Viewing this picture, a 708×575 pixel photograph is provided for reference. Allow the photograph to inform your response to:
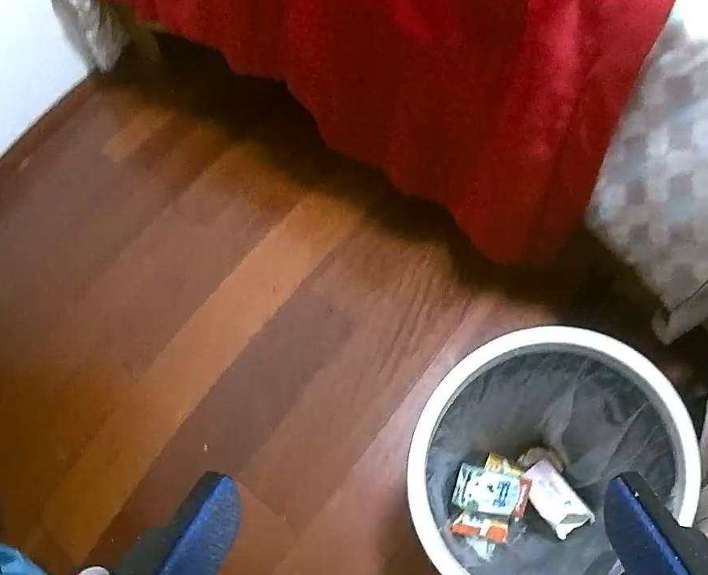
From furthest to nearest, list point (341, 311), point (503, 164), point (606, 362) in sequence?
1. point (341, 311)
2. point (503, 164)
3. point (606, 362)

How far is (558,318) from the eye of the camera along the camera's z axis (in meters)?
0.696

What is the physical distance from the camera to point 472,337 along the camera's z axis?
0.701 m

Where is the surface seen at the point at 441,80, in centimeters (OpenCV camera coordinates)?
(9.6, -24.4, 53.8)

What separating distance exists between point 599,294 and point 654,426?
37.9 centimetres

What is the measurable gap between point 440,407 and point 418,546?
29.9 cm

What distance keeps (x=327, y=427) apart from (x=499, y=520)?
0.265m

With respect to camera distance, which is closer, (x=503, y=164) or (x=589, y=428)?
(x=589, y=428)

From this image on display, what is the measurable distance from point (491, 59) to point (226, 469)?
62.0 centimetres

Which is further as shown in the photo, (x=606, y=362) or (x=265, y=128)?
(x=265, y=128)

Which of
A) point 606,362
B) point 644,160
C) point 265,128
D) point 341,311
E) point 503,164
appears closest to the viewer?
point 606,362

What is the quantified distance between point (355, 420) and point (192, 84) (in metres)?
0.943

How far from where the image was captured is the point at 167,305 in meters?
0.805

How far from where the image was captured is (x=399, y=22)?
1.690ft

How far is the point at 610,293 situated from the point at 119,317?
0.826m

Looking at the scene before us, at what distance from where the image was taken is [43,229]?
96.3 centimetres

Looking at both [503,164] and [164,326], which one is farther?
[164,326]

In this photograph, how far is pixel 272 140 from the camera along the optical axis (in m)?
0.975

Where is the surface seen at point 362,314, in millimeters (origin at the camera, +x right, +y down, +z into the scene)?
(12, 40, 744)

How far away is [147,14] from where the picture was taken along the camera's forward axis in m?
0.869

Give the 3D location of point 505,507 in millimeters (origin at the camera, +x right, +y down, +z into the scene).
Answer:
(172, 255, 513)

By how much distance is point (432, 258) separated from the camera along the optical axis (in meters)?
0.778

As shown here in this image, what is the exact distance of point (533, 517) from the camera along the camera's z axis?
53.1 centimetres
